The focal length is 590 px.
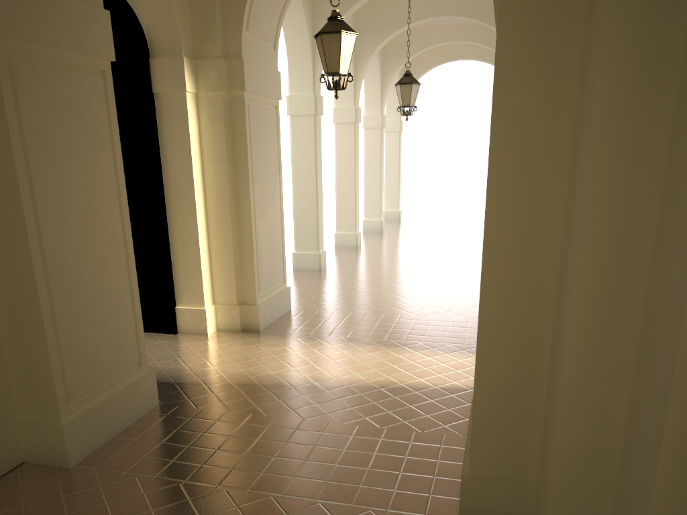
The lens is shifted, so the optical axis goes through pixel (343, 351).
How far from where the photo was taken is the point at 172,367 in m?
7.94

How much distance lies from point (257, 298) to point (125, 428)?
380cm

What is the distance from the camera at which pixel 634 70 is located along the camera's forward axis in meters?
2.52

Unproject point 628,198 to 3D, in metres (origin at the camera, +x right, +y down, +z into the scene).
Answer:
(1.30, -0.70, 2.68)

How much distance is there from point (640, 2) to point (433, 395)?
488 cm

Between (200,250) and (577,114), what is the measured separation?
261 inches

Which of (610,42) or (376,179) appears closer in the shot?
(610,42)

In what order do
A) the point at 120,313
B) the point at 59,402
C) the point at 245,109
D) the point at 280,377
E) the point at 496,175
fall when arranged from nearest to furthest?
the point at 496,175 → the point at 59,402 → the point at 120,313 → the point at 280,377 → the point at 245,109

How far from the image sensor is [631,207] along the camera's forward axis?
269cm

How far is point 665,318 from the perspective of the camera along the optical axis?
2.30 m

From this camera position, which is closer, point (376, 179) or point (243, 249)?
point (243, 249)

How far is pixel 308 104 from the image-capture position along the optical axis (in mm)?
13258

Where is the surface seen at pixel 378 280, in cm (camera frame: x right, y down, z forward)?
(78, -159, 1322)

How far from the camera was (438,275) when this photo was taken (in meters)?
13.7

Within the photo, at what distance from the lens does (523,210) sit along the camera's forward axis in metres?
3.75

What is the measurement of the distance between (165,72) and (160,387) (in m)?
4.43

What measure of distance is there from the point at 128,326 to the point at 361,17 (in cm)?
1349

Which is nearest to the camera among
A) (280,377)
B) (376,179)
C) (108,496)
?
(108,496)

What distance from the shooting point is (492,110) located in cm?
361

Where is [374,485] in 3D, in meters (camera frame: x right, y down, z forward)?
(0.27, 1.15, 5.05)

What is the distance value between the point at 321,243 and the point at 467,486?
35.3 ft

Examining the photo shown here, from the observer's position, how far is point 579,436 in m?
3.08
